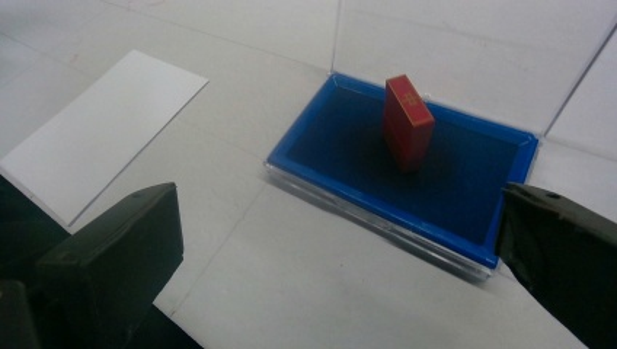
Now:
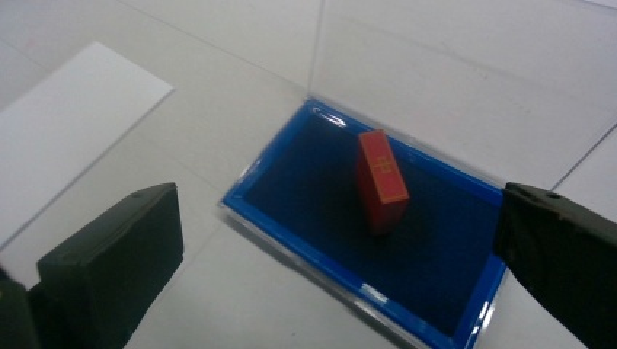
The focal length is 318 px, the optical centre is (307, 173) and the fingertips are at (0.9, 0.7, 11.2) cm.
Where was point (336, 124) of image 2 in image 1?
[359, 92]
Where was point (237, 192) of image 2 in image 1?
[280, 152]
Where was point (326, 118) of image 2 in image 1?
[350, 88]
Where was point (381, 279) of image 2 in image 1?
[416, 207]
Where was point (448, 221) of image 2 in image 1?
[467, 157]
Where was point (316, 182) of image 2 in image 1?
[348, 137]
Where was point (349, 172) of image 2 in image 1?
[377, 127]
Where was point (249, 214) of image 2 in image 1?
[292, 168]
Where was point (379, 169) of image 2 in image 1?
[407, 103]
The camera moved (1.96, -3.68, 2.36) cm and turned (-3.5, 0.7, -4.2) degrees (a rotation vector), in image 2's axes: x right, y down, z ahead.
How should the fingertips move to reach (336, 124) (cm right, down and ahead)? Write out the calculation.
Same point in image 1: (359, 92)
Lens distortion: small
Corrected for the turn = (359, 92) rotated by (3.5, -0.7, 4.2) degrees = (362, 75)
Disparity in y = 75 - 124 = -49 px
Pixels from centre = 75 - 173 = -98 px
Depth = (focal length * move down - pixels from centre * move ahead) / disparity = (318 * (-3.68) - (-98) * 2.36) / (-49) = (-1170.24 - (-231.28)) / (-49) = -938.96 / (-49) = 19.2 cm
Right of the camera = (x - centre x) * depth / focal length = (336 - 307) * 19.2 / 318 = 1.8 cm
Down from the camera = (y - centre y) * depth / focal length = (124 - 173) * 19.2 / 318 = -3.0 cm
Offset = (right, down, depth) - fingertips = (1.8, -3.0, 19.2) - (0.9, 0.7, 11.2) = (0.9, -3.7, 8.0) cm
Between the fingers? no
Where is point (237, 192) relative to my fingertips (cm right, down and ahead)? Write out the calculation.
Same point in image 1: (280, 152)
Lens distortion: small
Corrected for the turn = (280, 152) rotated by (3.5, -0.7, 4.2) degrees = (278, 130)
Disparity in y = 130 - 192 = -62 px
Pixels from centre = 130 - 173 = -43 px
Depth = (focal length * move down - pixels from centre * move ahead) / disparity = (318 * (-3.68) - (-43) * 2.36) / (-62) = (-1170.24 - (-101.48)) / (-62) = -1068.76 / (-62) = 17.2 cm
Right of the camera = (x - centre x) * depth / focal length = (237 - 307) * 17.2 / 318 = -3.8 cm
Down from the camera = (y - centre y) * depth / focal length = (192 - 173) * 17.2 / 318 = 1.0 cm
Offset = (right, down, depth) - fingertips = (-3.8, 1.0, 17.2) - (0.9, 0.7, 11.2) = (-4.7, 0.3, 6.0) cm
Between the fingers? no
